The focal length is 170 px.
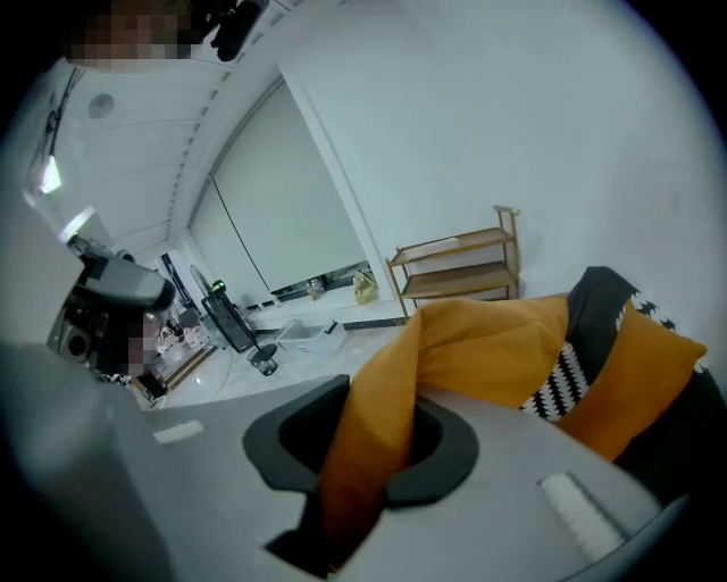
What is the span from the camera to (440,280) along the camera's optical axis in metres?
1.121

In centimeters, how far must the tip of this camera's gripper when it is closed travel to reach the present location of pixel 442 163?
117.5

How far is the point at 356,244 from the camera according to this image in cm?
149.6

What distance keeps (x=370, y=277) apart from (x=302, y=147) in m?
1.301

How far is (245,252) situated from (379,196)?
2.079 m

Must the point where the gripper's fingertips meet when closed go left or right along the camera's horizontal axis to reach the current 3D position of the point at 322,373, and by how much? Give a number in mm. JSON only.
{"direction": "left", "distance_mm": 349}

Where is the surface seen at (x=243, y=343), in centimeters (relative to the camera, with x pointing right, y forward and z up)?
(-199.6, 253.9, -89.5)

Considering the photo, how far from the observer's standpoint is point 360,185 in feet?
3.541

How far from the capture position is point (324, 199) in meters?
1.375

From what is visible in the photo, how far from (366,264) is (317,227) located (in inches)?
22.80

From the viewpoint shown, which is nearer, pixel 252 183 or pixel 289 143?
pixel 289 143

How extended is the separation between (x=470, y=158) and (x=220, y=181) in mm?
2770

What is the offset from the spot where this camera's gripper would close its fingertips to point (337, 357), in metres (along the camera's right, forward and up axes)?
(-0.216, 1.465, -0.576)

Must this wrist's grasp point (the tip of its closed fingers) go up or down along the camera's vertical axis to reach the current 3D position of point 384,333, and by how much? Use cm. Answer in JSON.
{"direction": "down", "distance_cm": 35.5}

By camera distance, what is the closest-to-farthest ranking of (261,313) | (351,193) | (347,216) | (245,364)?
(351,193) → (347,216) → (245,364) → (261,313)

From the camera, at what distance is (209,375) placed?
7.130ft

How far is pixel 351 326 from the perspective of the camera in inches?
71.56

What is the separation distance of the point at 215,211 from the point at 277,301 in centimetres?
171.4

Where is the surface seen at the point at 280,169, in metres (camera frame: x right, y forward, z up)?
(-0.777, 1.363, 1.156)

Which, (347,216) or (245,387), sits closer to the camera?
(347,216)

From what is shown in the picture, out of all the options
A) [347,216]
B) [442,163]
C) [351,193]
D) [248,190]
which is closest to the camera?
[442,163]

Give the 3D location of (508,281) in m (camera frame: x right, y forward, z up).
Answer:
(0.830, 0.806, 0.055)

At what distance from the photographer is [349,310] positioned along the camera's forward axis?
1.689 metres

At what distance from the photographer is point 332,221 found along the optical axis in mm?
1460

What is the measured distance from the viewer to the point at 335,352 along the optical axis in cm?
163.9

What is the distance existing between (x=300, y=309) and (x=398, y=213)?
1.603 metres

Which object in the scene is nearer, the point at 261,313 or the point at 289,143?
the point at 289,143
